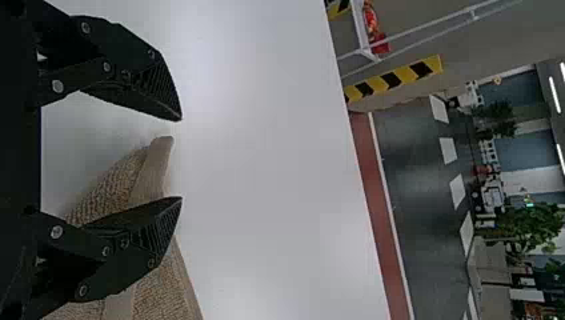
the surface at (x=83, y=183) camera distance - 18.4 centimeters.
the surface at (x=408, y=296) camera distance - 283.6 centimeters.
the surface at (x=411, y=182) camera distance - 365.4 centimeters.
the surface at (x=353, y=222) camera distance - 43.6 centimeters.
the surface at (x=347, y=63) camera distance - 200.0 centimeters.
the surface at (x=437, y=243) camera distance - 410.4 centimeters.
